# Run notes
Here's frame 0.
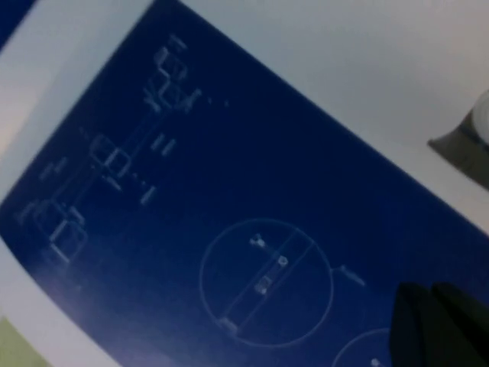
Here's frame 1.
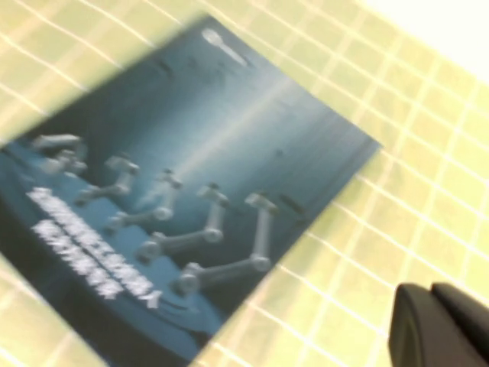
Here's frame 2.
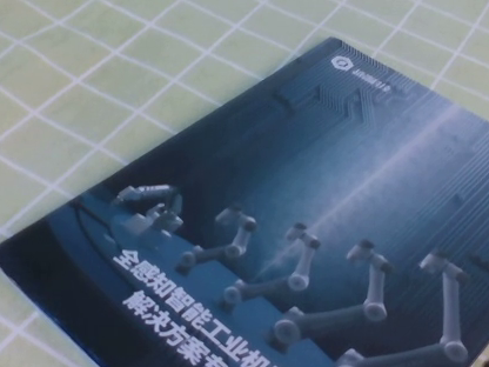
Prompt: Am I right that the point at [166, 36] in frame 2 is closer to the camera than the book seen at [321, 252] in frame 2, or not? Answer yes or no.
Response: No.

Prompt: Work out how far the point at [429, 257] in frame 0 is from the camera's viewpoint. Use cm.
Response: 15.3cm.

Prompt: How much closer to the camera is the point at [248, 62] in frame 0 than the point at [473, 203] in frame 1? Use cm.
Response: 26.2cm.

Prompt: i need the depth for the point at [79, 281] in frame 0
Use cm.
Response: 18.5cm.

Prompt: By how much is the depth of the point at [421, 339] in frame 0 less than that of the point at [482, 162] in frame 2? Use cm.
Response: 34.9cm.

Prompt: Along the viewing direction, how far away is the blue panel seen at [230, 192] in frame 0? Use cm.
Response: 17.0cm.

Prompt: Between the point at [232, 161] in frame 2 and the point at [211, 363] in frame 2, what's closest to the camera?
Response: The point at [211, 363] in frame 2.

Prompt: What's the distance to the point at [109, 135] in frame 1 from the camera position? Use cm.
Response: 37.4cm.

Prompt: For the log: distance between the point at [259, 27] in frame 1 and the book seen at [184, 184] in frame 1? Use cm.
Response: 19.5cm.

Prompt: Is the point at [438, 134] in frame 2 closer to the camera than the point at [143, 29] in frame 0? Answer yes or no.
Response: No.

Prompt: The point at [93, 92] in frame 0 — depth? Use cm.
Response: 18.7cm.

